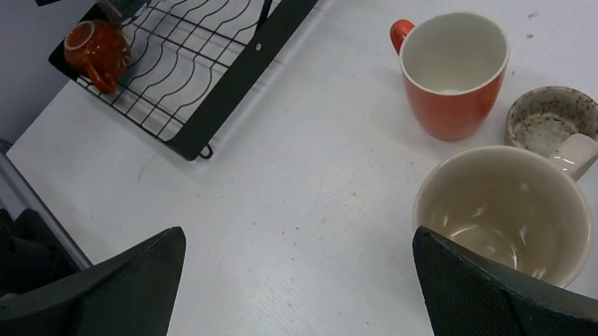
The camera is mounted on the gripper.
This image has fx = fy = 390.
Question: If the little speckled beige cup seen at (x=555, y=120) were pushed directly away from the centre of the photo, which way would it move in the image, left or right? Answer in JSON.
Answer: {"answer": "right"}

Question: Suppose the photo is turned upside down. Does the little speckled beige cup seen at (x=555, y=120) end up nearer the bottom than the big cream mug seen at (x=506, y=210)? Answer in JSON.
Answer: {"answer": "yes"}

